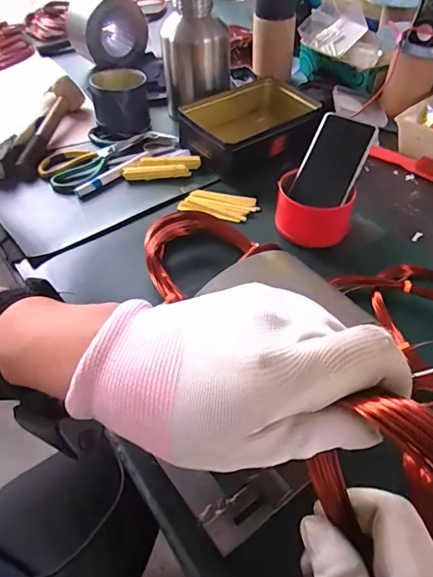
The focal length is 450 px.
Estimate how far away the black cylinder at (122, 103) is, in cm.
81.7
